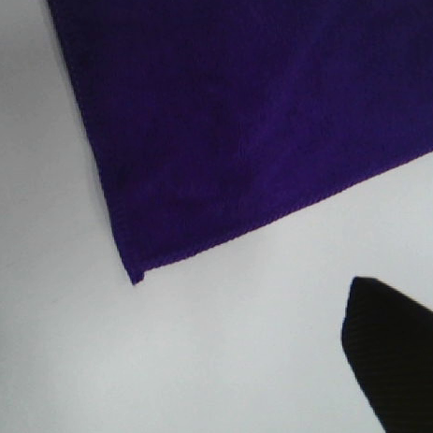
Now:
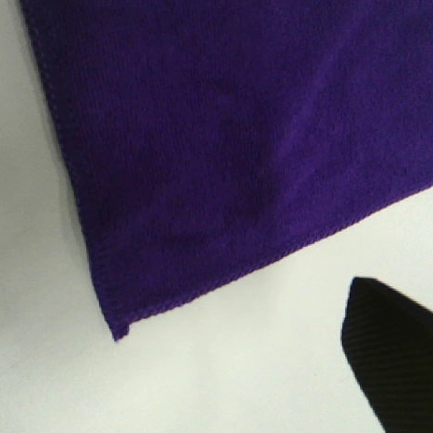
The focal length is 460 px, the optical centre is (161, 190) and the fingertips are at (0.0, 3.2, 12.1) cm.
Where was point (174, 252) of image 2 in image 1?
[178, 214]
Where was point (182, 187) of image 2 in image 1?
[183, 160]
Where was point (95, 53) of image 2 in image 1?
[110, 56]
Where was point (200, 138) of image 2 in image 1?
[196, 121]
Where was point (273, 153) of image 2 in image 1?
[258, 132]
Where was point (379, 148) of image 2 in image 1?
[356, 127]
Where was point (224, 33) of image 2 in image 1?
[211, 36]
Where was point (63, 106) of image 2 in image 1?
[86, 97]
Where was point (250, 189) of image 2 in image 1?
[240, 162]
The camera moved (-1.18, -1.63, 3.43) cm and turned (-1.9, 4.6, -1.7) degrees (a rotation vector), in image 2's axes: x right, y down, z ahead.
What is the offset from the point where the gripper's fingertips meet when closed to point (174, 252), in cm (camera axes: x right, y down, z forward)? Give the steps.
In image 1: (178, 214)
Lens distortion: small
Without the rotation = (178, 214) rotated by (1.9, -4.6, 1.7) degrees = (141, 199)
Disparity in y = 199 - 252 = -53 px
Pixels from centre = 199 - 190 = 9 px
Depth = (focal length · move down - pixels from centre · move ahead) / disparity = (460 · (-1.63) - 9 · 3.43) / (-53) = (-749.8 - 30.87) / (-53) = -780.67 / (-53) = 14.7 cm
Right of the camera = (x - centre x) · depth / focal length = (174 - 161) · 14.7 / 460 = 0.4 cm
Down from the camera = (y - centre y) · depth / focal length = (252 - 190) · 14.7 / 460 = 2.0 cm
From the fingertips = (right, down, depth) - fingertips = (0.4, 2.0, 14.7) - (0.0, 3.2, 12.1) = (0.4, -1.2, 2.6) cm
Between the fingers? no
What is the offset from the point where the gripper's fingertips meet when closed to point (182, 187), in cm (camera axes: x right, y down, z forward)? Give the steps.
In image 1: (183, 160)
Lens distortion: small
Without the rotation = (183, 160) rotated by (1.9, -4.6, 1.7) degrees = (147, 145)
Disparity in y = 145 - 187 = -42 px
Pixels from centre = 145 - 190 = -45 px
Depth = (focal length · move down - pixels from centre · move ahead) / disparity = (460 · (-1.63) - (-45) · 3.43) / (-42) = (-749.8 - (-154.35)) / (-42) = -595.45 / (-42) = 14.2 cm
Right of the camera = (x - centre x) · depth / focal length = (182 - 161) · 14.2 / 460 = 0.6 cm
Down from the camera = (y - centre y) · depth / focal length = (187 - 190) · 14.2 / 460 = -0.1 cm
From the fingertips = (right, down, depth) - fingertips = (0.6, -0.1, 14.2) - (0.0, 3.2, 12.1) = (0.6, -3.3, 2.1) cm
Between the fingers? no
